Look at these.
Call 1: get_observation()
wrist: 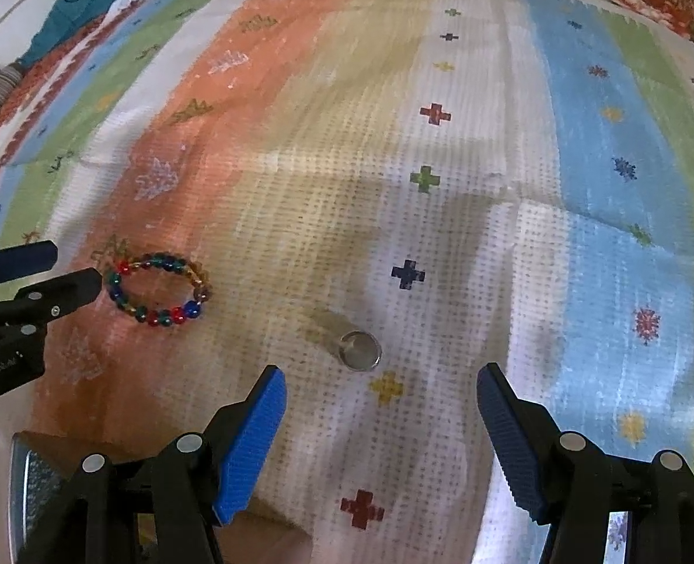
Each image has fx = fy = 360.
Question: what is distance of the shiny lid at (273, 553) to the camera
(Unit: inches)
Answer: 4.2 inches.

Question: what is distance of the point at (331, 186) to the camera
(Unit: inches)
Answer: 7.9 inches.

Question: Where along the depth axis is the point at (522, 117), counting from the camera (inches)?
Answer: 8.1 inches.

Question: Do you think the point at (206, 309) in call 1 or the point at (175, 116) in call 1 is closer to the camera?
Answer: The point at (206, 309) in call 1.

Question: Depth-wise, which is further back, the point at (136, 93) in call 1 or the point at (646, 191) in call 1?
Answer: The point at (136, 93) in call 1.

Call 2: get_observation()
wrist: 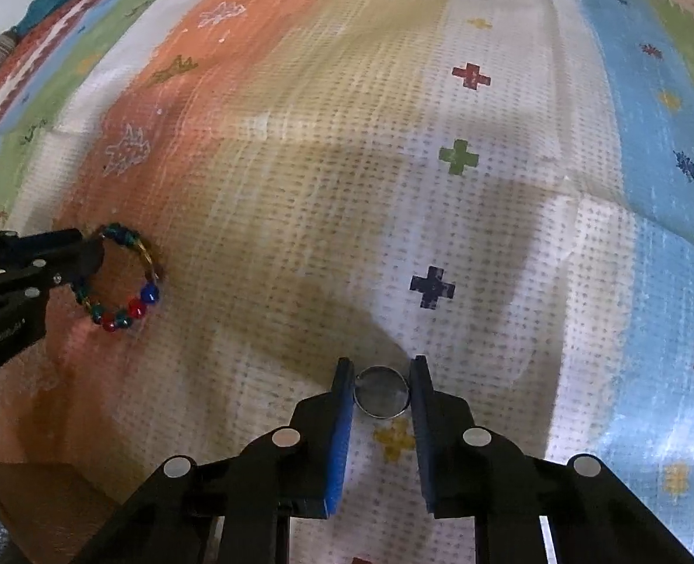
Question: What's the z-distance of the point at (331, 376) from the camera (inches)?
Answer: 4.9 inches.

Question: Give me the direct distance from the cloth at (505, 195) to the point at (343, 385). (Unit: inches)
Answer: 3.8 inches.

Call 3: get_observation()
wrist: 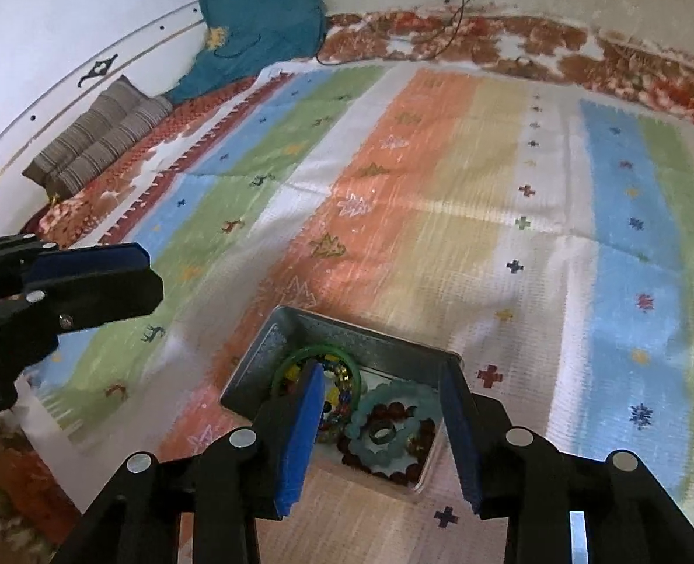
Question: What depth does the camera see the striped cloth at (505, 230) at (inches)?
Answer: 13.5 inches.

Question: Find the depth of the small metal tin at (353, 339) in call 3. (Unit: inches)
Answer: 10.0 inches.

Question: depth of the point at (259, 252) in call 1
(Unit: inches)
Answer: 7.6 inches.

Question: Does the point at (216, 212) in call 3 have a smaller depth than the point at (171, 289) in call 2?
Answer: No.

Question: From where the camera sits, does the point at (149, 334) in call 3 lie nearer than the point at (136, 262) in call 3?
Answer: No.

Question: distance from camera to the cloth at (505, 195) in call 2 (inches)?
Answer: 5.2 inches.

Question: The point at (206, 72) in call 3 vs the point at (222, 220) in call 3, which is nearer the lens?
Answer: The point at (222, 220) in call 3.

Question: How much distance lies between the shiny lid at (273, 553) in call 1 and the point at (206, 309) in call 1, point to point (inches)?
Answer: 5.0 inches.

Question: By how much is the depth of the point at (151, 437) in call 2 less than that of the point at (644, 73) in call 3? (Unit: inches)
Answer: 14.2 inches.

